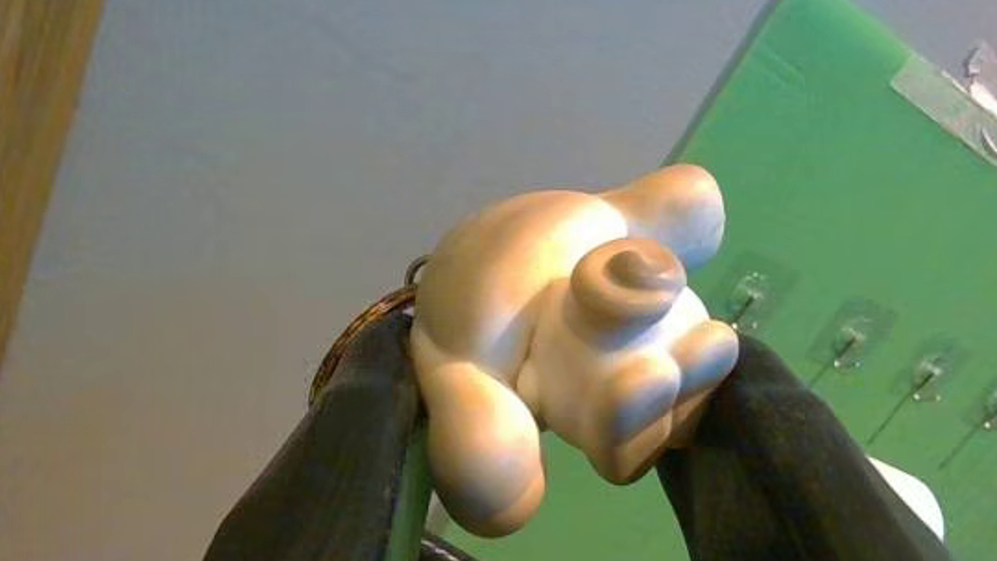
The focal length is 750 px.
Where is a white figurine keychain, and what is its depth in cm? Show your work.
Pixel: (562, 325)
Endpoints: (418, 382), (729, 325)
Span in pixels = sqrt((729 - 418)^2 + (382 - 325)^2) = 316 px
Physical span: about 3.4 cm
Distance = focal length * physical span / span in pixels = 750 * 3.4 / 316 = 8.1 cm
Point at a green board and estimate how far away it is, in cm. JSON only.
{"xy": [888, 226], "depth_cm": 44.8}
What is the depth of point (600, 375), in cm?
8.0
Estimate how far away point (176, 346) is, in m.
0.432
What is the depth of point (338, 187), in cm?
39.8
